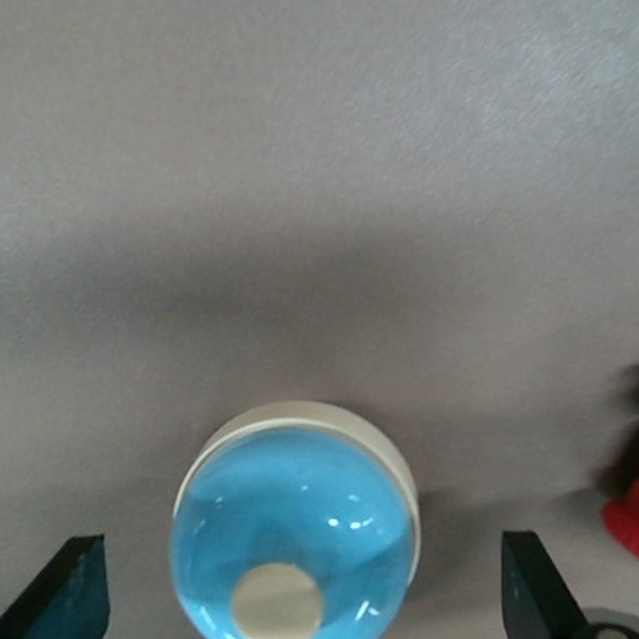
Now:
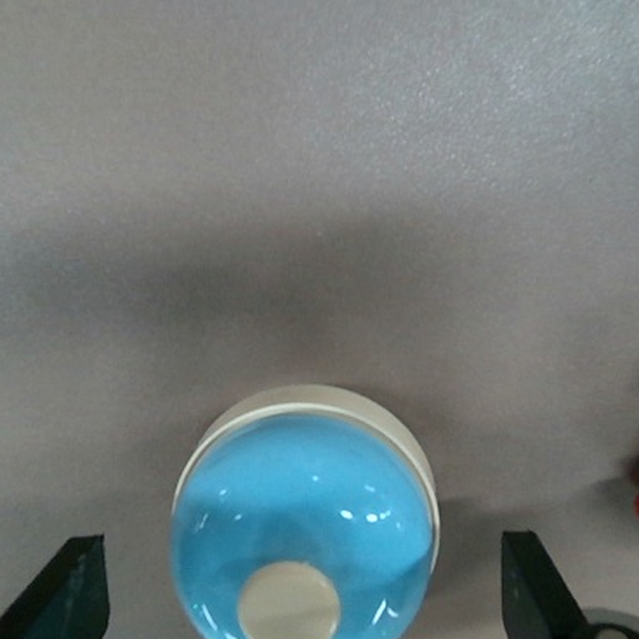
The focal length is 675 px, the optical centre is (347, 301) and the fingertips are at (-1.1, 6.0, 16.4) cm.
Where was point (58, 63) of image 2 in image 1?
[71, 107]
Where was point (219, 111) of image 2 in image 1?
[219, 149]
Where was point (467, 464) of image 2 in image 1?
[448, 474]
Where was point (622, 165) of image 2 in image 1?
[587, 198]
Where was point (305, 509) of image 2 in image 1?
[294, 516]
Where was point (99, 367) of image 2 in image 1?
[107, 384]
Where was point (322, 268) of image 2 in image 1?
[312, 293]
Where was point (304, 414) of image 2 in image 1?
[295, 428]
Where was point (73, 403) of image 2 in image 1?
[83, 417]
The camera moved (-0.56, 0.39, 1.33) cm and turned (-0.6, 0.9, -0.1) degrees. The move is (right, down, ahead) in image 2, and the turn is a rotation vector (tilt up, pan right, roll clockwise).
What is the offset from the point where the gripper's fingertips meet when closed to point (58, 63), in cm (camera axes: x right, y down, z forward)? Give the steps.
Same point in image 1: (71, 107)
Lens distortion: small
With the camera's turn undone = (71, 107) rotated by (0.6, -0.9, 0.1) degrees = (58, 98)
Shift in y = 98 − 63 = 35 px
Pixels from centre = 98 − 301 = -203 px
Depth = (focal length × move down − pixels from centre × move ahead) ÷ shift = (675 × 0.39 − (-203) × 1.33) ÷ 35 = (263.25 − (-269.99)) ÷ 35 = 533.24 ÷ 35 = 15.2 cm
Right of the camera = (x − centre x) × depth ÷ focal length = (58 − 347) × 15.2 ÷ 675 = -6.5 cm
Down from the camera = (y − centre y) × depth ÷ focal length = (63 − 301) × 15.2 ÷ 675 = -5.4 cm
From the fingertips = (right, down, depth) − fingertips = (-6.5, -5.4, 15.2) − (-1.1, 6.0, 16.4) = (-5.4, -11.4, -1.2) cm
Between the fingers? no
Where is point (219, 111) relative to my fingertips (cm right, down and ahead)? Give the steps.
Same point in image 1: (219, 149)
Lens distortion: small
With the camera's turn undone = (219, 149) rotated by (0.6, -0.9, 0.1) degrees = (208, 141)
Shift in y = 141 − 111 = 30 px
Pixels from centre = 141 − 301 = -160 px
Depth = (focal length × move down − pixels from centre × move ahead) ÷ shift = (675 × 0.39 − (-160) × 1.33) ÷ 30 = (263.25 − (-212.8)) ÷ 30 = 476.05 ÷ 30 = 15.9 cm
Right of the camera = (x − centre x) × depth ÷ focal length = (219 − 347) × 15.9 ÷ 675 = -3.0 cm
Down from the camera = (y − centre y) × depth ÷ focal length = (111 − 301) × 15.9 ÷ 675 = -4.5 cm
From the fingertips = (right, down, depth) − fingertips = (-3.0, -4.5, 15.9) − (-1.1, 6.0, 16.4) = (-1.9, -10.5, -0.5) cm
Between the fingers? no
